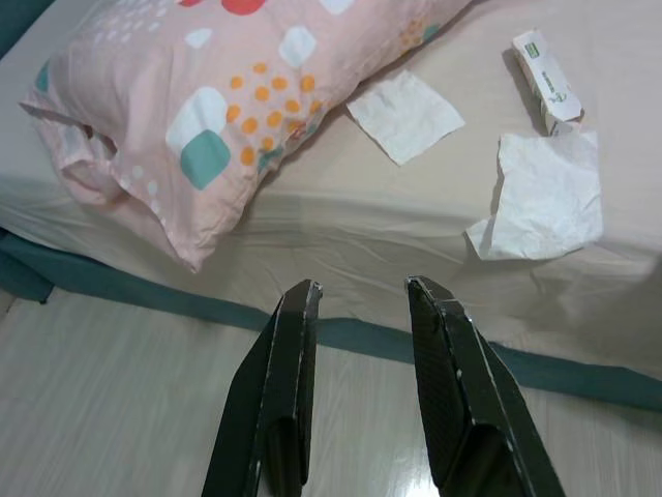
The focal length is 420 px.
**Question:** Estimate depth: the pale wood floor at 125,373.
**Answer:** 883 mm

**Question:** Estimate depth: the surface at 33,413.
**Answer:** 854 mm

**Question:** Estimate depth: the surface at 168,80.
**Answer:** 427 mm

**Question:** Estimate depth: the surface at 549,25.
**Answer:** 575 mm

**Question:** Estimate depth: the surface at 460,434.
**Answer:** 69 mm

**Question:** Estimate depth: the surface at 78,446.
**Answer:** 818 mm

